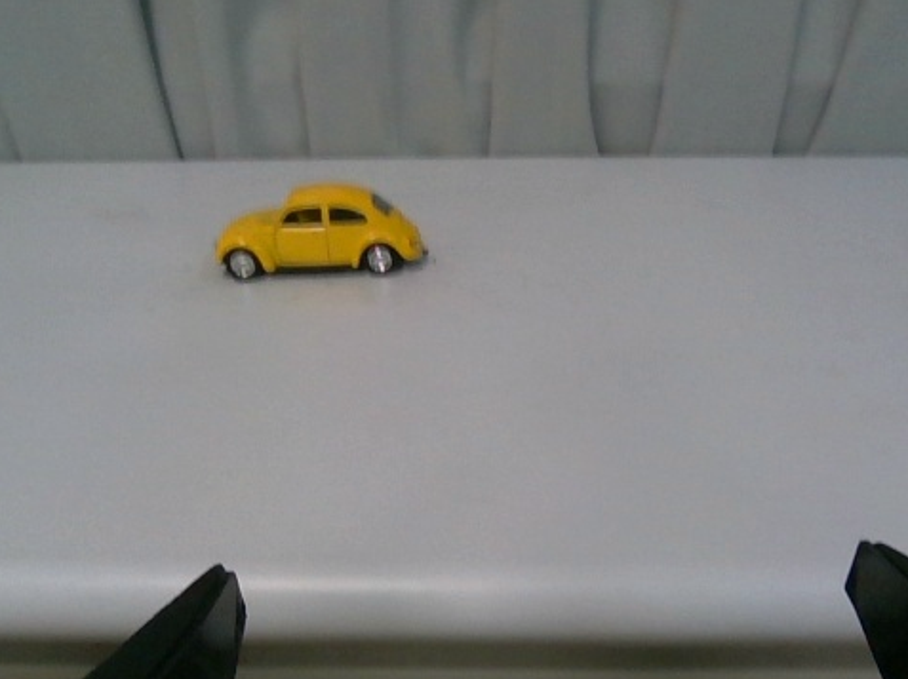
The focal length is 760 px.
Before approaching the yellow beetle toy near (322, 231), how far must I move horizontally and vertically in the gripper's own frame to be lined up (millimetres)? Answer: left: 87 and down: 70
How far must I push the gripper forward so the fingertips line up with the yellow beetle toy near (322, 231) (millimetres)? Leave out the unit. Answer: 369
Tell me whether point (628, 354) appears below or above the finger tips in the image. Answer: above
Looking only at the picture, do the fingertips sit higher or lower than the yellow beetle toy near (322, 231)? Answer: lower
